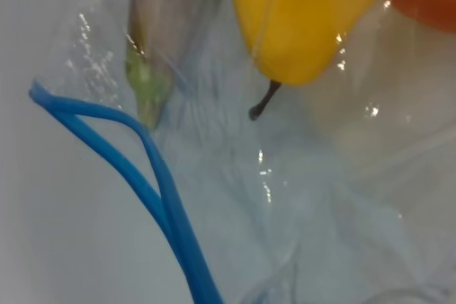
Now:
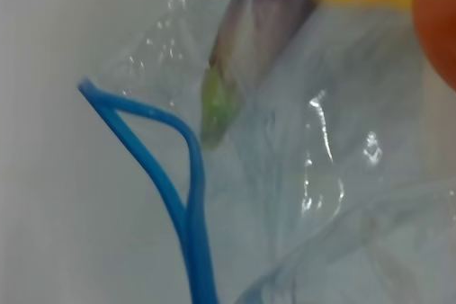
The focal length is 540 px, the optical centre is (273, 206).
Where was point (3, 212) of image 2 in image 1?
out of view
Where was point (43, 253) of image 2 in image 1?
out of view
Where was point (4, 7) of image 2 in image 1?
out of view
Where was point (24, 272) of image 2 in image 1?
out of view
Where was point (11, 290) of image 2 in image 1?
out of view
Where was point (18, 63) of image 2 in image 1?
out of view
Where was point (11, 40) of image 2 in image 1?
out of view
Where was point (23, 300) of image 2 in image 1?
out of view
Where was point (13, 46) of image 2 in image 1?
out of view
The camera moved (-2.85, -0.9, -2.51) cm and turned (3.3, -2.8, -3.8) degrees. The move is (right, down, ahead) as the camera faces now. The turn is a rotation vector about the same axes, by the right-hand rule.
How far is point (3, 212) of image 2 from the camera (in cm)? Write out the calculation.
Same point in image 1: out of view, so can't triangulate
Depth ≈ 43.8 cm
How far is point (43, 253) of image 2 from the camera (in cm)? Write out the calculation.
Same point in image 1: out of view, so can't triangulate
Depth ≈ 40.8 cm
